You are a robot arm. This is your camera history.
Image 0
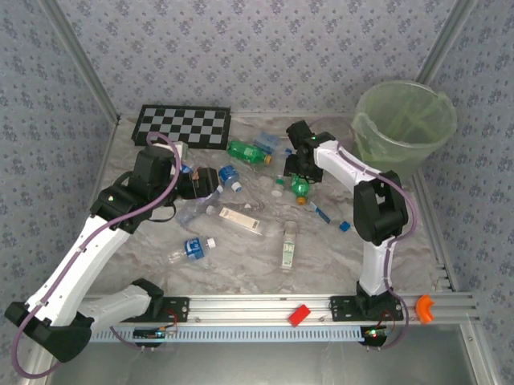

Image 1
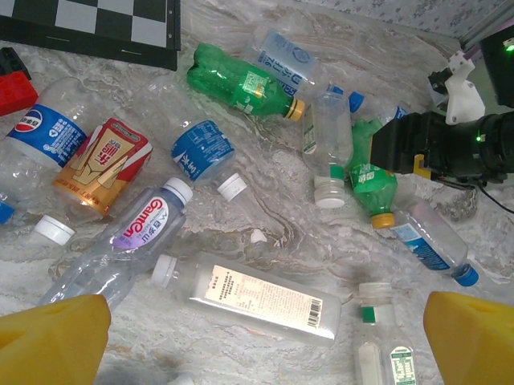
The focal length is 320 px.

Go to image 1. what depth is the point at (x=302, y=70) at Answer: 17.6 inches
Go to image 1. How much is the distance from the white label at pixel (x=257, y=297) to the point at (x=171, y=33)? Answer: 13.5 inches
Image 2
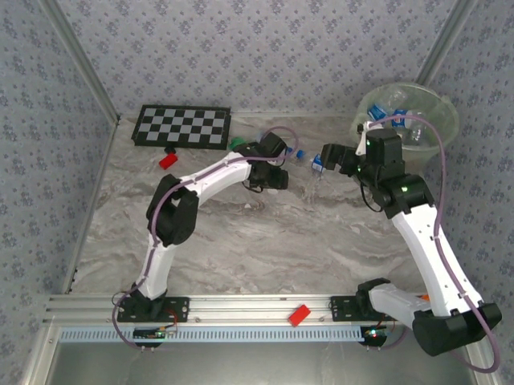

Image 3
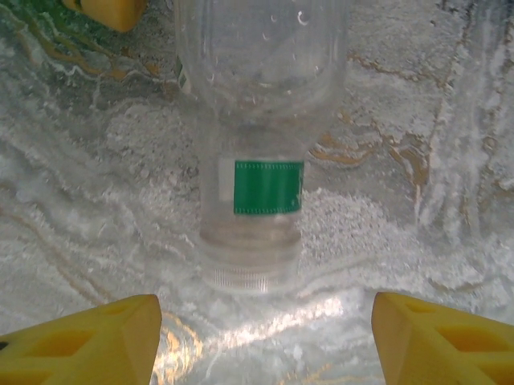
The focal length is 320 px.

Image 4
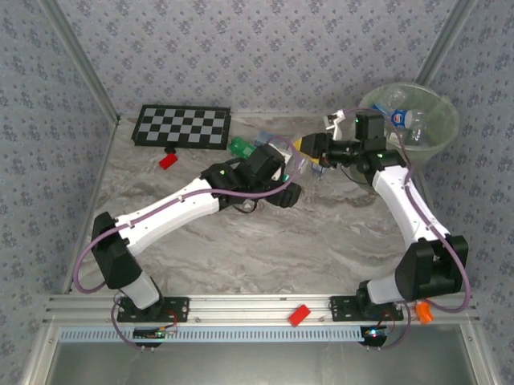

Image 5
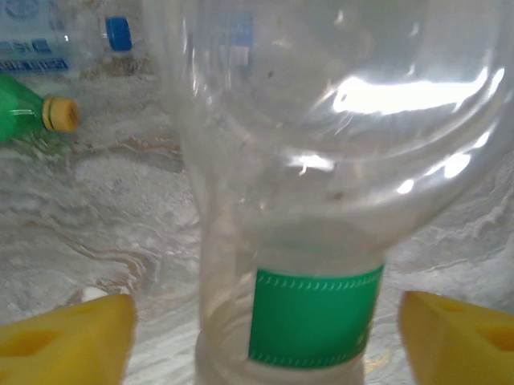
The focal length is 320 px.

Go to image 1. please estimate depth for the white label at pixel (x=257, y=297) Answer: 12.5 inches
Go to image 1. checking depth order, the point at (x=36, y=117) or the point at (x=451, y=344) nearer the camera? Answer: The point at (x=451, y=344)
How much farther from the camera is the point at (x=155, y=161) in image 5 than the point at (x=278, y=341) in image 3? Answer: 6.3 inches
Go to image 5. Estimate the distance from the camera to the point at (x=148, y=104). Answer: 13.5 inches
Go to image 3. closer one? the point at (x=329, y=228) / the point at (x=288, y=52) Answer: The point at (x=288, y=52)
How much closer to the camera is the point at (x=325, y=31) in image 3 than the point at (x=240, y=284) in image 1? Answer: 8.5 inches
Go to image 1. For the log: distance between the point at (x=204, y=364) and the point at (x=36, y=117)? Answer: 11.8 inches
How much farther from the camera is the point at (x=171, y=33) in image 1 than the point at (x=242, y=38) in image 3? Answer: 12.1 inches
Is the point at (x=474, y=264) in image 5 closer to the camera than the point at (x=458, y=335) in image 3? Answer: No
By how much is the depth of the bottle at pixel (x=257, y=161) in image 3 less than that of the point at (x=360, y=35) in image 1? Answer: 20.0 inches
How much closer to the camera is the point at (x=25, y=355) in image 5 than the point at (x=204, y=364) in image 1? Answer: 10.4 inches
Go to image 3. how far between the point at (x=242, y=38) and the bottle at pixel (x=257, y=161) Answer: 1.5 inches
